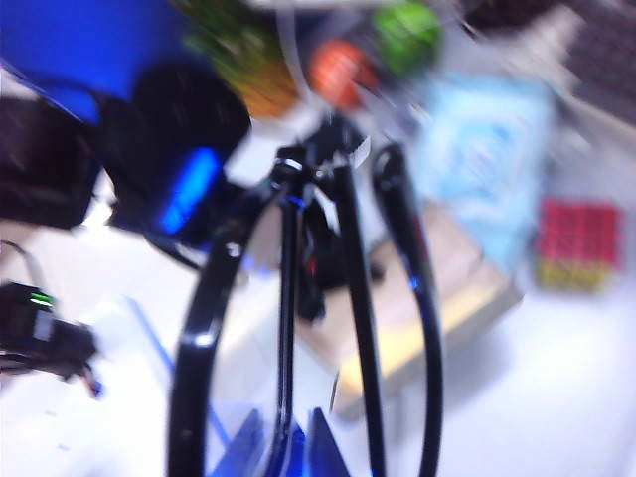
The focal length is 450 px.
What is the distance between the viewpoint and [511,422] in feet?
1.234

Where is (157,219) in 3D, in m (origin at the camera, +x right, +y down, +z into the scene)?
(-0.093, -0.010, 0.252)

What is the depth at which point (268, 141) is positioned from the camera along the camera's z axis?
0.614m

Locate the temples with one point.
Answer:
[425, 318]

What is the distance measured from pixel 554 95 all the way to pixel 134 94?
1.320ft

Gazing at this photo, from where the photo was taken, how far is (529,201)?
0.410m

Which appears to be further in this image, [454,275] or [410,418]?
[410,418]

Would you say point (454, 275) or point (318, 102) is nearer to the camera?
point (454, 275)

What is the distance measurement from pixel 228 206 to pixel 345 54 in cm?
32.7

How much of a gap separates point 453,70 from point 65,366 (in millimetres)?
569

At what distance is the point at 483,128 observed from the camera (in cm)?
45.2

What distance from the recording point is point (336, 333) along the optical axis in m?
0.354

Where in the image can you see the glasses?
(307, 298)

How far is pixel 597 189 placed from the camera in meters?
0.429

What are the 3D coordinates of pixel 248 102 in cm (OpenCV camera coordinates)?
(-9.8, -17.5, 58.9)

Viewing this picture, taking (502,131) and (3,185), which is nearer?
(3,185)

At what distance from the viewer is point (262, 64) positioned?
0.545 meters

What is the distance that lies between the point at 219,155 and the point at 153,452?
0.390 m

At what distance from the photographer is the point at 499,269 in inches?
13.03
